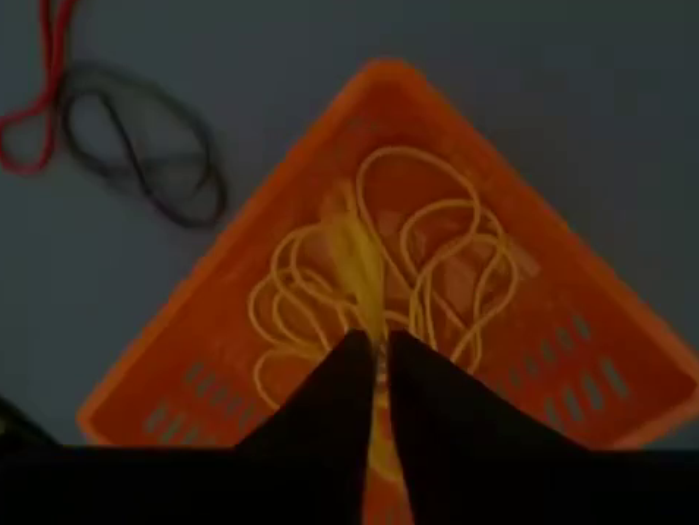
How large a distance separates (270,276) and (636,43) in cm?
13.2

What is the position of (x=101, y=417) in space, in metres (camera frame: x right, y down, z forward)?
(-0.081, 0.051, 0.153)

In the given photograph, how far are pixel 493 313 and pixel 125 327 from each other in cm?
15.5

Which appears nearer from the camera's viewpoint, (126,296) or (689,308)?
(689,308)

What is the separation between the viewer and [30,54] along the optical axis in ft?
0.556

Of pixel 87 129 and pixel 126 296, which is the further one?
pixel 126 296

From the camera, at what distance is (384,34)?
14.7 centimetres

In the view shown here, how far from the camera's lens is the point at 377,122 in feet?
0.492

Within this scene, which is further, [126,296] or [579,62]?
[126,296]

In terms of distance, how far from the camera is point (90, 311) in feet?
0.681

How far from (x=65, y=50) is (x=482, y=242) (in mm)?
161

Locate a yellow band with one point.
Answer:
(355, 263)

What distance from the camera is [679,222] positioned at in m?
0.152

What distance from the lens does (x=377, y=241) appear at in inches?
6.19

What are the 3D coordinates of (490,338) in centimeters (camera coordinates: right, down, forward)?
(4.8, 2.6, 16.6)

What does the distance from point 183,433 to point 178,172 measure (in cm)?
9.8

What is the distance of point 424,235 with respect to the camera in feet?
0.519

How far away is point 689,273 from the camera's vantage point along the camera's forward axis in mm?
157
